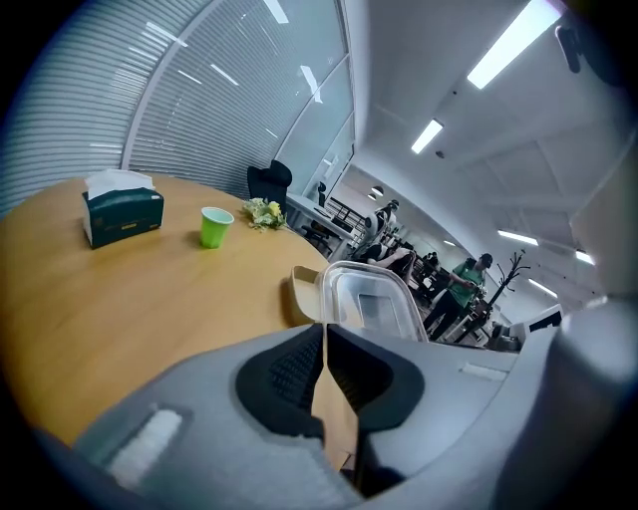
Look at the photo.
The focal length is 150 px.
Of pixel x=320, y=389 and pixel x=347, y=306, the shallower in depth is pixel x=347, y=306.
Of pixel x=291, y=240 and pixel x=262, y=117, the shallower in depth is pixel x=291, y=240.
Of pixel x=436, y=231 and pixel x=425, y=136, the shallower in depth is pixel x=425, y=136.
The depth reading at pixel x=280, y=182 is 118.4 centimeters.
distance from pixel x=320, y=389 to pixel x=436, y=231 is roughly 545.8 centimeters
